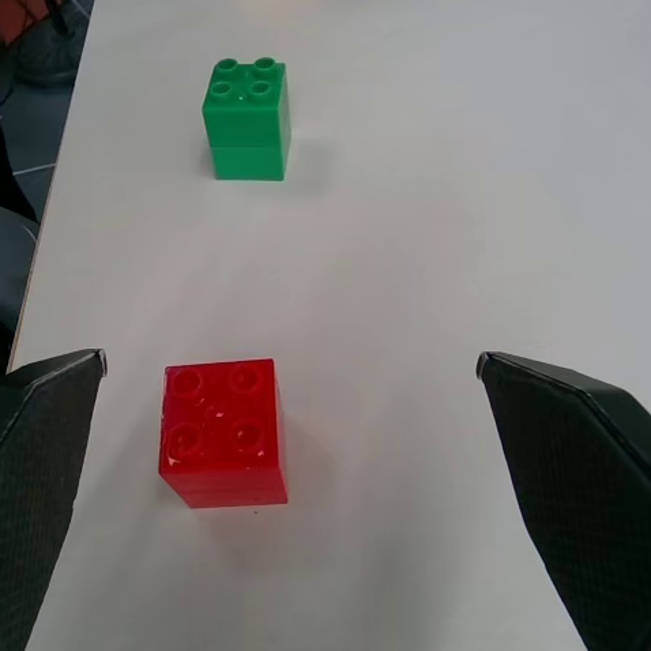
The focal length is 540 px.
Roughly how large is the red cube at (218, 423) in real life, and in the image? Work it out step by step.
Real span: about 4.2 cm
Edge pixels: (214, 362), (225, 506)
Span in pixels = sqrt((225 - 214)^2 + (506 - 362)^2) = 144 px
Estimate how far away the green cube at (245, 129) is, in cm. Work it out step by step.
Real span: about 4.6 cm
Edge pixels: (245, 64), (245, 179)
Span in pixels = 179 - 64 = 115 px
Depth = focal length * real span / span in pixels = 540 * 4.6 / 115 = 21.6 cm
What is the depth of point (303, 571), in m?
0.147
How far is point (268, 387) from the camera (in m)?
0.141
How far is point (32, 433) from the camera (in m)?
0.071
